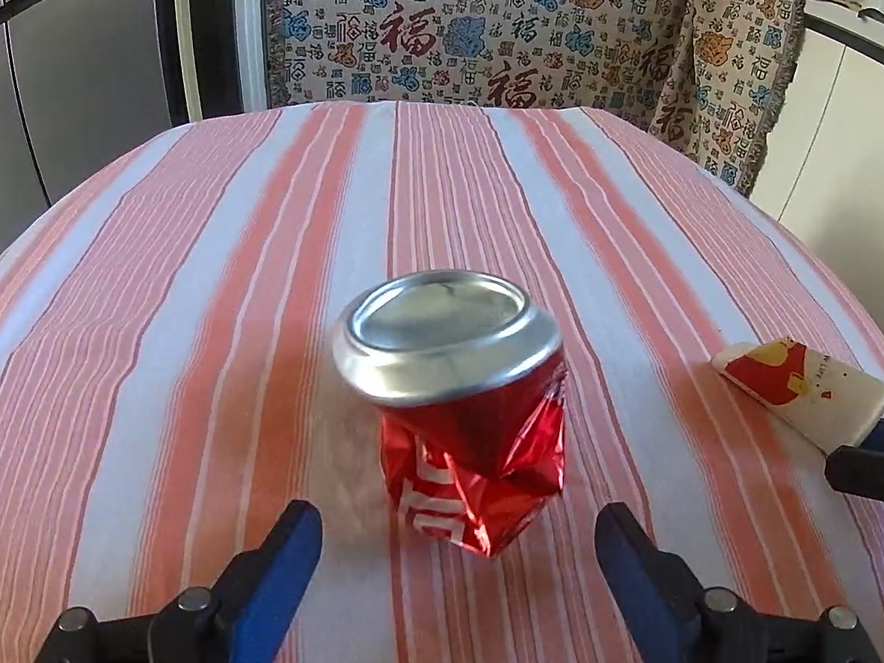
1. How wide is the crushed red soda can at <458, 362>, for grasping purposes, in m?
Around 0.053 m.
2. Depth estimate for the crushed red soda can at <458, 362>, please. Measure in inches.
Around 4.3 in.
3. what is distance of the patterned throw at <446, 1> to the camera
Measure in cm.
Around 70.1 cm.
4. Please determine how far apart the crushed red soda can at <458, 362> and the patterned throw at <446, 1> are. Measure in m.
Around 0.972 m.
